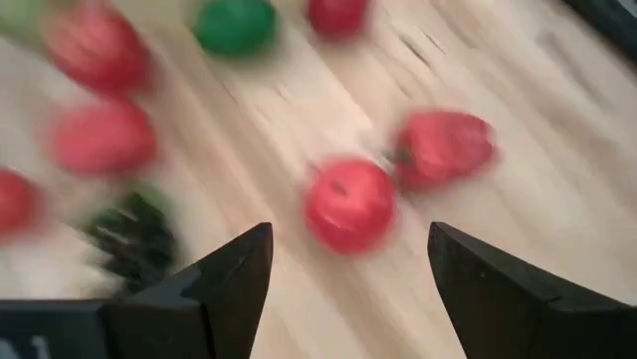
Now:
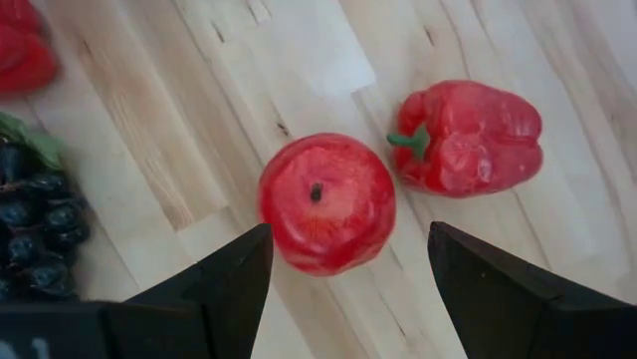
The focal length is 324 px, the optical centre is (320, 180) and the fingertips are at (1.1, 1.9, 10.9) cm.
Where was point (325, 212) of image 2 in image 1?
[346, 205]
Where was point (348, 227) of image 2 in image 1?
[362, 212]
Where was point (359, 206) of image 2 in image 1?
[368, 198]
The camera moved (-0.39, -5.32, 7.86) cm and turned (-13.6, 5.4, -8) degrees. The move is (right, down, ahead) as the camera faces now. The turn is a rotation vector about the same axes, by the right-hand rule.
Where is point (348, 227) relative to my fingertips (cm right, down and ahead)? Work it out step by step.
In image 1: (362, 212)
Lens distortion: small
Corrected for the turn = (362, 212) rotated by (13.6, -5.4, 8) degrees = (332, 138)
Parallax in y = 138 − 227 = -89 px
Pixels from centre = 138 − 180 = -42 px
Depth = (focal length × move down − pixels from centre × move ahead) ÷ parallax = (324 × (-5.32) − (-42) × 7.86) ÷ (-89) = (-1723.68 − (-330.12)) ÷ (-89) = -1393.56 ÷ (-89) = 15.7 cm
Right of the camera = (x − centre x) × depth ÷ focal length = (348 − 320) × 15.7 ÷ 324 = 1.4 cm
Down from the camera = (y − centre y) × depth ÷ focal length = (227 − 180) × 15.7 ÷ 324 = 2.3 cm
From the fingertips = (right, down, depth) − fingertips = (1.4, 2.3, 15.7) − (1.1, 1.9, 10.9) = (0.3, 0.4, 4.8) cm
Between the fingers? no
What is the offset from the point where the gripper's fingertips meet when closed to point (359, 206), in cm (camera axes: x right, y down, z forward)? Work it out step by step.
In image 1: (368, 198)
Lens distortion: small
Corrected for the turn = (368, 198) rotated by (13.6, -5.4, 8) degrees = (340, 125)
Parallax in y = 125 − 206 = -81 px
Pixels from centre = 125 − 180 = -55 px
Depth = (focal length × move down − pixels from centre × move ahead) ÷ parallax = (324 × (-5.32) − (-55) × 7.86) ÷ (-81) = (-1723.68 − (-432.3)) ÷ (-81) = -1291.38 ÷ (-81) = 15.9 cm
Right of the camera = (x − centre x) × depth ÷ focal length = (359 − 320) × 15.9 ÷ 324 = 1.9 cm
Down from the camera = (y − centre y) × depth ÷ focal length = (206 − 180) × 15.9 ÷ 324 = 1.3 cm
From the fingertips = (right, down, depth) − fingertips = (1.9, 1.3, 15.9) − (1.1, 1.9, 10.9) = (0.8, -0.6, 5.0) cm
Between the fingers? no
